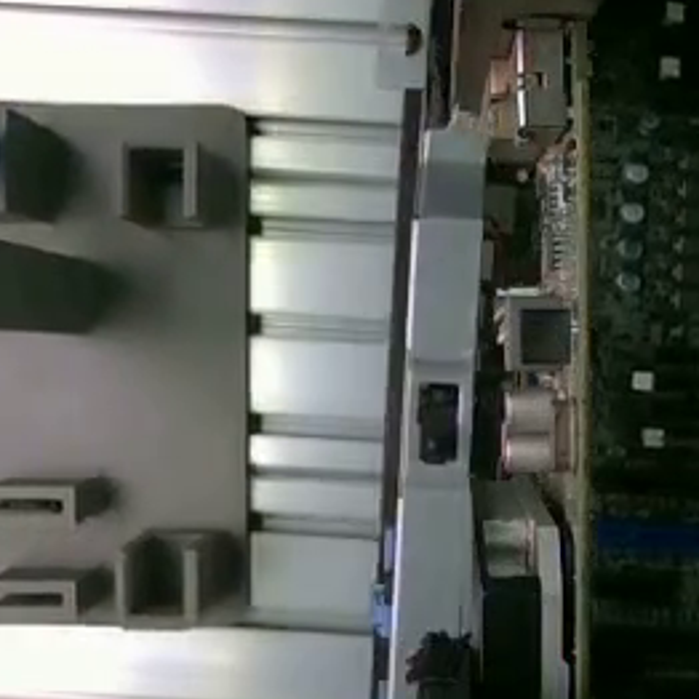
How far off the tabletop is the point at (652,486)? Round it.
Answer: ~0.02 m
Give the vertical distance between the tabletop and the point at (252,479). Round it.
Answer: ~0.00 m
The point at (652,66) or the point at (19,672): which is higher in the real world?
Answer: the point at (652,66)
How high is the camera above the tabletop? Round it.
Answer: ~0.42 m
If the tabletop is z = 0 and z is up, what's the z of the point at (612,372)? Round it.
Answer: ~0.02 m
